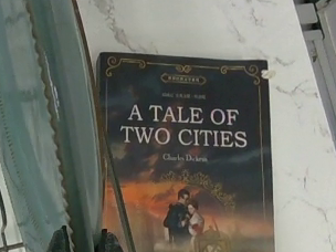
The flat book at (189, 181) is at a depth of 35.9 centimetres.
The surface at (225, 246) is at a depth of 35.3 centimetres.
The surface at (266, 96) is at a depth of 39.6 centimetres.
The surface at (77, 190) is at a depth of 11.0 centimetres.
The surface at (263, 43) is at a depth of 44.8 centimetres.
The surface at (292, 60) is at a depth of 45.4 centimetres.
